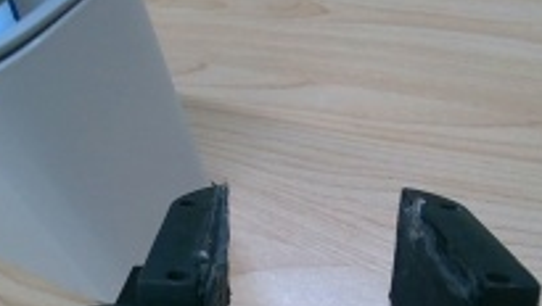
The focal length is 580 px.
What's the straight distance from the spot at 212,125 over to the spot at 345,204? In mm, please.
86 millimetres.
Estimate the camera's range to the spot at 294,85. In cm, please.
29.4 centimetres.
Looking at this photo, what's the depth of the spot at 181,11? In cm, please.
37.0 centimetres.
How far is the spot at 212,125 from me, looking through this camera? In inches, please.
11.2 inches.
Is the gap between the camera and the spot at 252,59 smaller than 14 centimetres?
No.
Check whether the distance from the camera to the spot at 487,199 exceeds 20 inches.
No.
